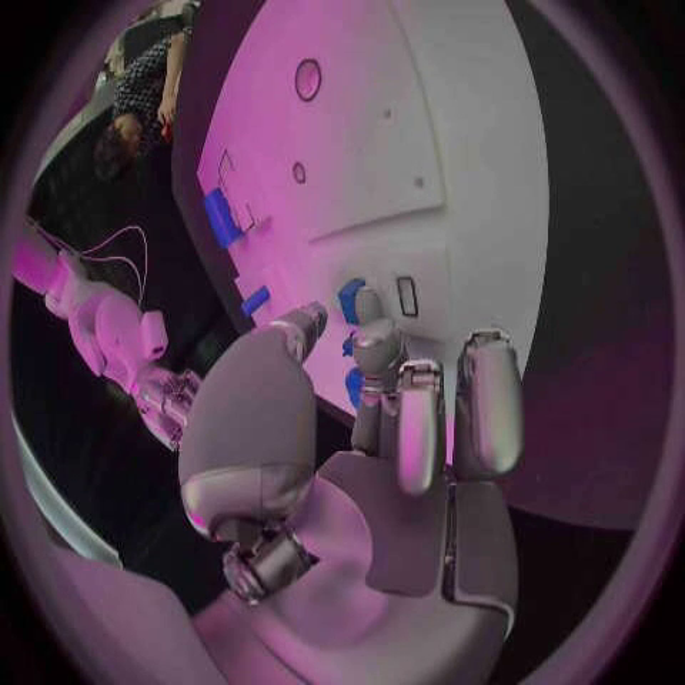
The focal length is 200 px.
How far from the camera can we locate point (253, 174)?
0.144 meters

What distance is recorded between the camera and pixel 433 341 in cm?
13.0

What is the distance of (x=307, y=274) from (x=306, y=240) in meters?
0.029

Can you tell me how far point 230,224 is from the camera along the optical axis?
0.197m

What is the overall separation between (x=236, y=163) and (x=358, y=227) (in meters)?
0.135

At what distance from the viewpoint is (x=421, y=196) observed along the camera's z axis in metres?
0.081

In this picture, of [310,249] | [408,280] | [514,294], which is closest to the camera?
[514,294]

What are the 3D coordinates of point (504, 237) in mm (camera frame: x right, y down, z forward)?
(78, -42, 70)

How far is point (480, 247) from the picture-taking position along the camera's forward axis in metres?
0.081

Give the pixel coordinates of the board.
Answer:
(414,129)

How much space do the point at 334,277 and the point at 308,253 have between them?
3.1cm

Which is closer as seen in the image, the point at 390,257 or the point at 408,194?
the point at 408,194

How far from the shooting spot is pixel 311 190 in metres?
0.119

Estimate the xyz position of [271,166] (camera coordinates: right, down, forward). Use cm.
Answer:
(-6.1, -11.9, 12.9)

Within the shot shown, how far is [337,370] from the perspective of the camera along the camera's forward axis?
254 millimetres

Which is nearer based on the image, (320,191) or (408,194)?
(408,194)

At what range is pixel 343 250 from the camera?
137 mm

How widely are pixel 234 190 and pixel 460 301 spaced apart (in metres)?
0.221
